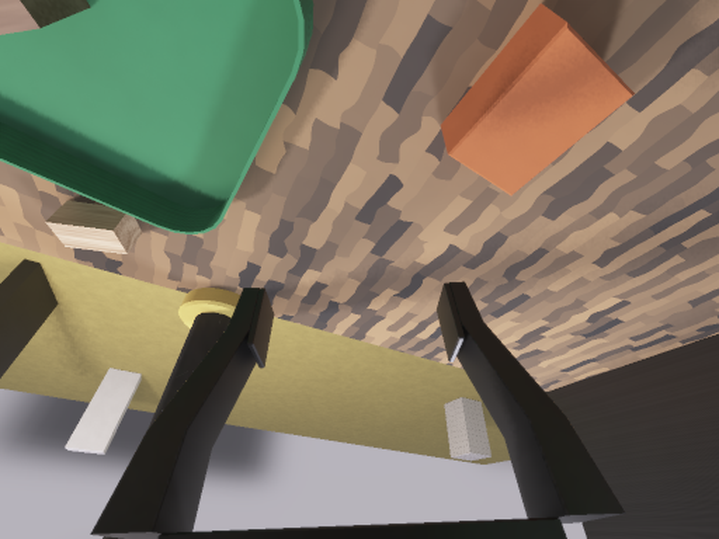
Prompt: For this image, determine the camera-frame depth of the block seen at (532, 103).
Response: approx. 16.0 cm

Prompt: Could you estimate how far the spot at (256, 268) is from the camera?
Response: approx. 33.1 cm

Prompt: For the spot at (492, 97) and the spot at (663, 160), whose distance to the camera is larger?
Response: the spot at (663, 160)

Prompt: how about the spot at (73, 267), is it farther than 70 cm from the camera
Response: yes

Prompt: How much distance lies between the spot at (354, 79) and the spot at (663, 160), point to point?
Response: approx. 21.8 cm

